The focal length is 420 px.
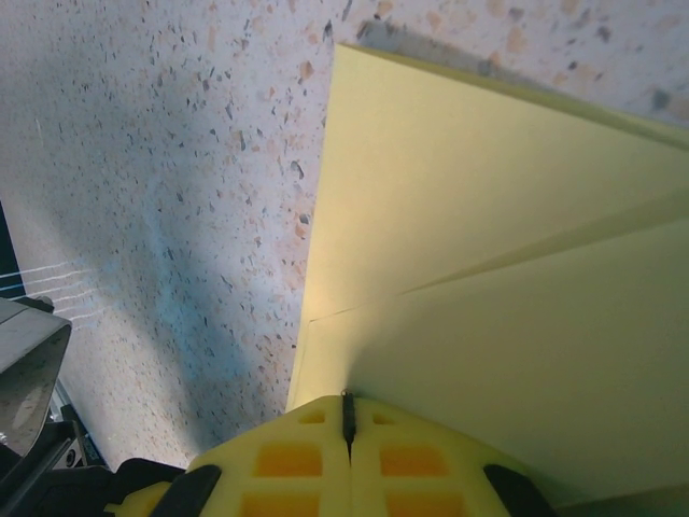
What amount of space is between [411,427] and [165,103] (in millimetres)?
115

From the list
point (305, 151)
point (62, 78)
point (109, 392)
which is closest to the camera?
point (305, 151)

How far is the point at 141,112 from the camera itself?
5.63 inches

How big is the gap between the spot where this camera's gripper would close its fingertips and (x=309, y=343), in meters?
0.020

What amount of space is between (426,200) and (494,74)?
0.019m

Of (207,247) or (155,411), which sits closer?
(207,247)

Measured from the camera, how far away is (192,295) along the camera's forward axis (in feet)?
0.484

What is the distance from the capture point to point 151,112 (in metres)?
0.137

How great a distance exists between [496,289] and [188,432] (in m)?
0.172

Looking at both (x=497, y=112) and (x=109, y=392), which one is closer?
(x=497, y=112)

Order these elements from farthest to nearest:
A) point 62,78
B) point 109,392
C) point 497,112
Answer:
point 109,392 → point 62,78 → point 497,112

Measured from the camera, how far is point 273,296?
0.108 m

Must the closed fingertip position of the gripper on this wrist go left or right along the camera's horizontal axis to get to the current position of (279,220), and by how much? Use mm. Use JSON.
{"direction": "left", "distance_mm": 17}

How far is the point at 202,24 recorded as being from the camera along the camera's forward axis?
4.05 inches

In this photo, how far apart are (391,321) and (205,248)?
0.077m

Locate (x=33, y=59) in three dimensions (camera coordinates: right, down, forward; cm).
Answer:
(-17.5, -11.4, 23.4)

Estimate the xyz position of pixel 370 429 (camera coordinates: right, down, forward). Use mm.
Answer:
(4, 29, 74)

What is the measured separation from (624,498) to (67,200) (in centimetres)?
29.7

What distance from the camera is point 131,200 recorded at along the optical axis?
17.0cm

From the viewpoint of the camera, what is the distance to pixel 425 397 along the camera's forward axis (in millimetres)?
76

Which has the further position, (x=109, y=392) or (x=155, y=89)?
(x=109, y=392)

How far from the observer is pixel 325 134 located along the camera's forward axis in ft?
0.260

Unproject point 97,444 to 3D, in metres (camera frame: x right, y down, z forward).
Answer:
(-0.245, 0.179, 0.411)

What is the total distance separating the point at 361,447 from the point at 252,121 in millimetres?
73

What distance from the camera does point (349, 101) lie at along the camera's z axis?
2.86 inches

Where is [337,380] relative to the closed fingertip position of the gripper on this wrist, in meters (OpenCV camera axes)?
(-0.003, -0.008, 0.002)

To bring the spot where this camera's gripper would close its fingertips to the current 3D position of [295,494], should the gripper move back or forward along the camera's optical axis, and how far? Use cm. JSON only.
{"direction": "back", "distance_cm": 3.5}
